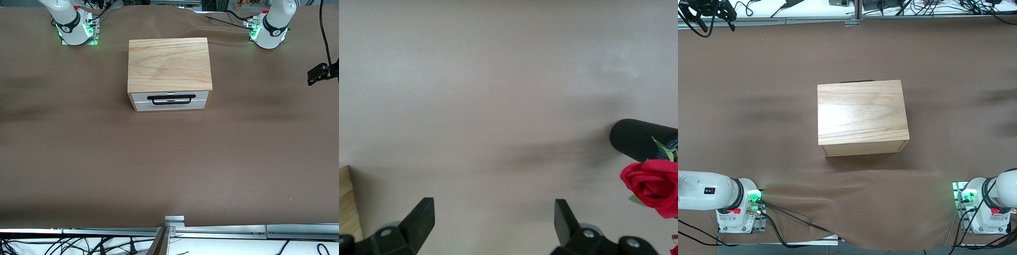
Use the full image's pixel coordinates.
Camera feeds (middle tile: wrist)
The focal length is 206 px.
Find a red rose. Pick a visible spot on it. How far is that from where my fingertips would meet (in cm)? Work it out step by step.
Where the fingertips would meet: pixel (496, 203), depth ≈ 16.4 cm
Red rose: pixel (651, 182), depth ≈ 23.1 cm
Forward = object depth - fingertip depth = 23.1 - 16.4 = 6.7 cm
Right of the fingertips ≈ 17.2 cm
Down from the fingertips ≈ 0.2 cm
Straight-line distance = sqrt(forward^2 + right^2 + down^2) = sqrt(6.7^2 + 17.2^2 + 0.2^2) = 18.5 cm
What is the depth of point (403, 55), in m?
0.536
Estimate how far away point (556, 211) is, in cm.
14.2
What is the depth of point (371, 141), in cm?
57.7
